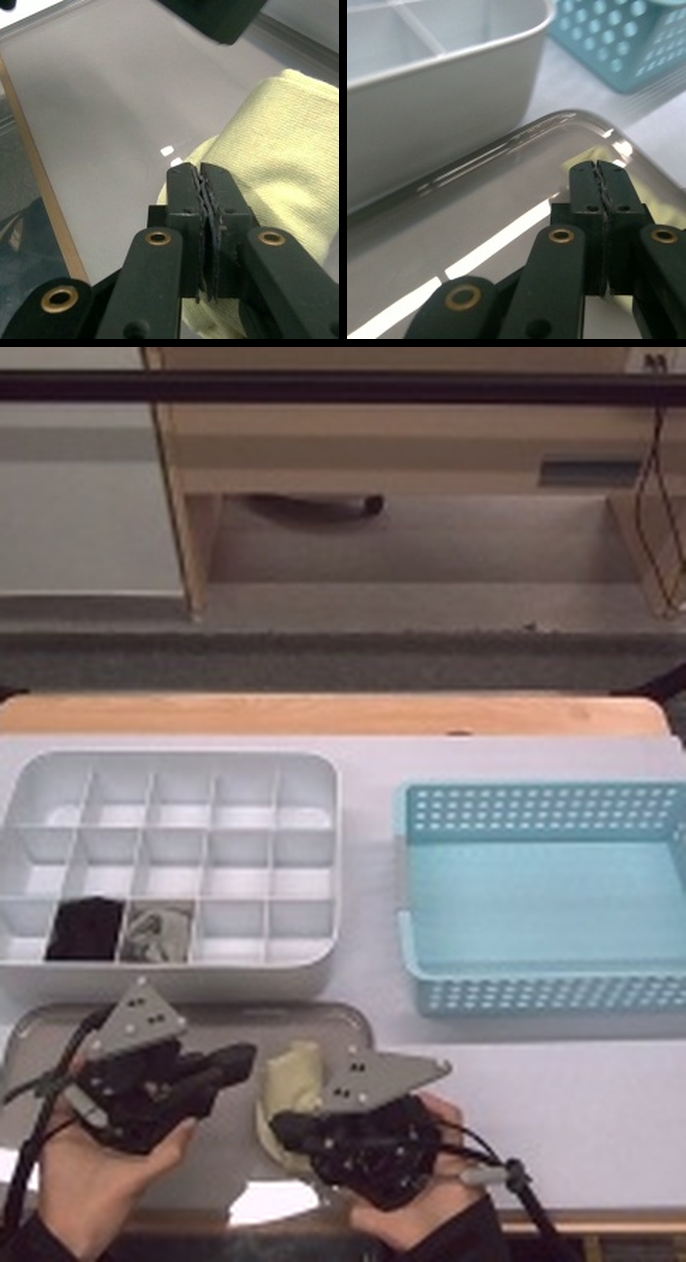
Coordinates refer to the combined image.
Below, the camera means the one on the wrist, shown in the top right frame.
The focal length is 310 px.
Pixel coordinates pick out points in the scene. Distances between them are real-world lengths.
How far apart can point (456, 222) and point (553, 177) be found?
0.208 ft

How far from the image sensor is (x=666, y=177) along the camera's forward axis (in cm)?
19.4

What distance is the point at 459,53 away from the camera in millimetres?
126

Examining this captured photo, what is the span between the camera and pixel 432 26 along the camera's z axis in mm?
198

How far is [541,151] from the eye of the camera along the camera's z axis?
0.660ft

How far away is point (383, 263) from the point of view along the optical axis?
6.10 inches

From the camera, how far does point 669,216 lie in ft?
0.597

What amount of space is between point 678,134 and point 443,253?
0.188 m

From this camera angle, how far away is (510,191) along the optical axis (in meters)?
0.183

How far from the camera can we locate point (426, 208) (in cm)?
17.2

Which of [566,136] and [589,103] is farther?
[589,103]

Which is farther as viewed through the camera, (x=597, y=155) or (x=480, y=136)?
(x=597, y=155)

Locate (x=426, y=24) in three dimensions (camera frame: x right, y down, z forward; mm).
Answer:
(-53, -88, 195)

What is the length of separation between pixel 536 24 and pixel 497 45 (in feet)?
0.173

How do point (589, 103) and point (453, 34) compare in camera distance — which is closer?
point (453, 34)

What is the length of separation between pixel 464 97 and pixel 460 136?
0.092ft

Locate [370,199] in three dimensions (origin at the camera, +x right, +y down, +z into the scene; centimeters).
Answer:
(-7.1, 1.5, 16.4)
